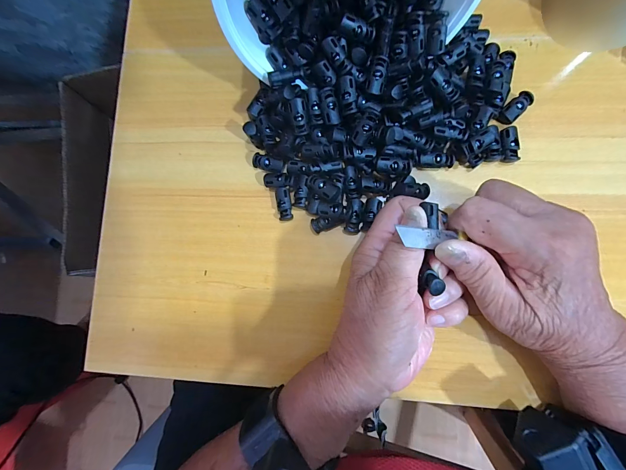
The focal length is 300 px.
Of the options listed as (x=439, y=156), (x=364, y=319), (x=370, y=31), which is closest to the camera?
(x=364, y=319)

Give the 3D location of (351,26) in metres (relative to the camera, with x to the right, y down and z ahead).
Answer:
(0.027, -0.148, 0.211)

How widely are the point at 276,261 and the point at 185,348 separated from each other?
0.350ft

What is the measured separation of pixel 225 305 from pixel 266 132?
0.15m

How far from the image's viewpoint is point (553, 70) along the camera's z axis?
9.61 inches

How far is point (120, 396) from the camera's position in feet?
2.42

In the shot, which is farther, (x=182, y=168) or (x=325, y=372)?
(x=182, y=168)

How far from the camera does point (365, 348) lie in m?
0.17

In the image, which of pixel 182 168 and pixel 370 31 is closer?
pixel 370 31

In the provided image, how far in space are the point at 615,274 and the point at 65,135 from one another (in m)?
0.77

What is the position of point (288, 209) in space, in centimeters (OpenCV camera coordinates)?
(-2.1, -2.1, 24.9)

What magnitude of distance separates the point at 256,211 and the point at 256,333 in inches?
4.07

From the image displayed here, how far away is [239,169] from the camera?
26.6cm

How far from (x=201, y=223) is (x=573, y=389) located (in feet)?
0.96

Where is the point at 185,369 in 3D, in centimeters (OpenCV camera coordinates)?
(-10.8, 11.3, 25.0)

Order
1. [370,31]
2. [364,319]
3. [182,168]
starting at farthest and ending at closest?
[182,168]
[370,31]
[364,319]

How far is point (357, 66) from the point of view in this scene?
228mm

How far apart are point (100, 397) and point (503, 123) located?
998 millimetres

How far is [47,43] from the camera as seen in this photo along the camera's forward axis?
70.8cm

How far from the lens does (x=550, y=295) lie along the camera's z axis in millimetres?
162

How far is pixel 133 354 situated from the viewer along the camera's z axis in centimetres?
25.7

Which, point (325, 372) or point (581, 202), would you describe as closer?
point (325, 372)

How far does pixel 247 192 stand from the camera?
0.865 feet
